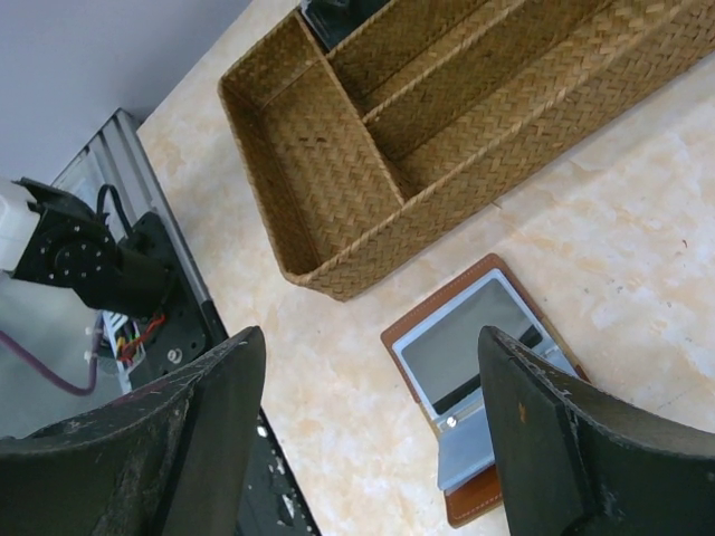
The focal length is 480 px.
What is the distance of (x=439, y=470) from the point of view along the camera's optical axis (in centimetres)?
27.0

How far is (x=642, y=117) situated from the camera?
31.3 cm

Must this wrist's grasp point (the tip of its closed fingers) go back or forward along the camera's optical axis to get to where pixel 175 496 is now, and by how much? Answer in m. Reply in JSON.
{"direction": "back", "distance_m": 0.065}

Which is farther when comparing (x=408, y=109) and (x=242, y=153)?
(x=242, y=153)

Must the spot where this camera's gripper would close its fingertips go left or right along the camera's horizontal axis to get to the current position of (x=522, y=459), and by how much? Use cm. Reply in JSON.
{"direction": "right", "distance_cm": 3.2}

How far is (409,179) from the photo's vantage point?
1.279 ft

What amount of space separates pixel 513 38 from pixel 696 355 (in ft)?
0.79

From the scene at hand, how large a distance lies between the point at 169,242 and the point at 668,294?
17.90 inches

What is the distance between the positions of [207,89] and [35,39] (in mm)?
201

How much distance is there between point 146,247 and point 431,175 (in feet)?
1.07

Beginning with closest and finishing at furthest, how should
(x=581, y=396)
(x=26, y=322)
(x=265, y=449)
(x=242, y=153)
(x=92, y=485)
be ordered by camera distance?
1. (x=92, y=485)
2. (x=581, y=396)
3. (x=265, y=449)
4. (x=242, y=153)
5. (x=26, y=322)

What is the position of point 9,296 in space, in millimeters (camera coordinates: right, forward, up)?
(-464, 665, -38)

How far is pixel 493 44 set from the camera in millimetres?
335

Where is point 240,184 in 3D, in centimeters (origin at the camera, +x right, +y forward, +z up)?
(-11.8, 50.1, 8.5)

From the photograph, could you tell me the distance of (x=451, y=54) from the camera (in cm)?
33.1

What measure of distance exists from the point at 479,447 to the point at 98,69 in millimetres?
644

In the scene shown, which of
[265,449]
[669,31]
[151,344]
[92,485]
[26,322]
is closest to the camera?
[92,485]

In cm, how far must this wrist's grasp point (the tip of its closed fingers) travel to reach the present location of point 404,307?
21.7

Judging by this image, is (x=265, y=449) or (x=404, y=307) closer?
(x=404, y=307)

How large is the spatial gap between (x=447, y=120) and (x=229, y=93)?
219 millimetres

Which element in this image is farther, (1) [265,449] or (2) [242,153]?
(2) [242,153]

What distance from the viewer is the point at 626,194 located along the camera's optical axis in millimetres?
305

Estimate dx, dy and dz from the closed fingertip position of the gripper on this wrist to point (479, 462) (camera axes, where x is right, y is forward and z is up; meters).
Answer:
(0.059, 0.097, -0.080)

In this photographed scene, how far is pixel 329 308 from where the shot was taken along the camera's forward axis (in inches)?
15.72

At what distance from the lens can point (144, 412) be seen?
0.272ft

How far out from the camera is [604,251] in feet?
0.99

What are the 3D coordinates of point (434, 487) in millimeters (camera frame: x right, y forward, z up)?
(51, 314, -145)
